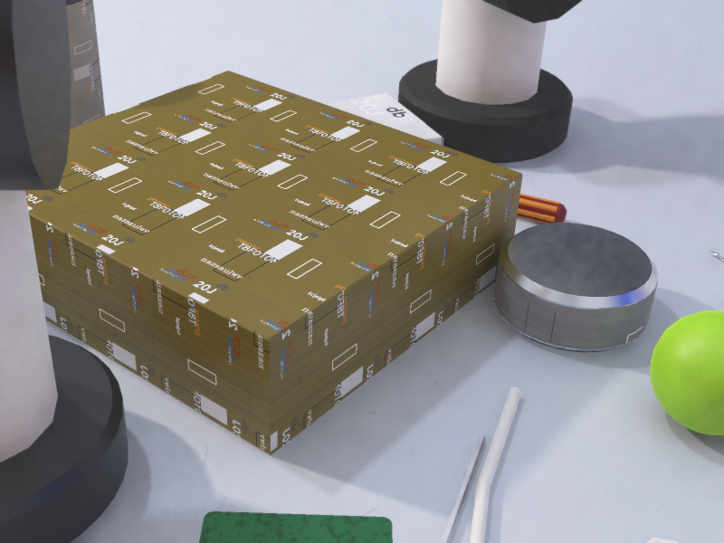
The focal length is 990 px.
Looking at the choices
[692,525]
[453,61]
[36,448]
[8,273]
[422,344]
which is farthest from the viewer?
[453,61]

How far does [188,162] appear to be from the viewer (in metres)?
0.55

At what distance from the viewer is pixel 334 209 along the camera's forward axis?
0.51 metres

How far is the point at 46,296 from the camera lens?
517mm

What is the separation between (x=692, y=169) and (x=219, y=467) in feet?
1.44

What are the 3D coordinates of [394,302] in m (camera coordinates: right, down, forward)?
(0.016, 0.015, 0.488)

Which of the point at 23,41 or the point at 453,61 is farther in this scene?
the point at 453,61

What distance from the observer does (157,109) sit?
0.61 meters

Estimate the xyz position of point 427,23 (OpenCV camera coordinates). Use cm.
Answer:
(6.4, -24.3, 97.3)

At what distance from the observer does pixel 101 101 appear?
2.179 feet

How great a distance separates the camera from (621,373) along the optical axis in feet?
1.67

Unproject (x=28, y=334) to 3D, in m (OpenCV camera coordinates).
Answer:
(-0.127, 0.024, 0.379)

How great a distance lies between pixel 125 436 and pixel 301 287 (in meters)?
0.10

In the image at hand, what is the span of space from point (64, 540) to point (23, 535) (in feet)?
0.07

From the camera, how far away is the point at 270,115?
0.61 m

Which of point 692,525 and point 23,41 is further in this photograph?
point 692,525

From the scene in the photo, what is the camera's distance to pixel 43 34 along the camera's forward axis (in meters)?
0.33

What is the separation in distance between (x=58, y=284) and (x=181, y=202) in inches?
2.94

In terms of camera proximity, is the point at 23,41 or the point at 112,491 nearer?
the point at 23,41

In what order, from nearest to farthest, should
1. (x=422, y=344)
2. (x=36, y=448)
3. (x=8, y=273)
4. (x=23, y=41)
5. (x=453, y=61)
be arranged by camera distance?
(x=23, y=41), (x=8, y=273), (x=36, y=448), (x=422, y=344), (x=453, y=61)

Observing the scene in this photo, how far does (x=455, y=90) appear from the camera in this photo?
719 millimetres

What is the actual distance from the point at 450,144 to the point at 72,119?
258 mm

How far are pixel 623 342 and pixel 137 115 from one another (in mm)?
313
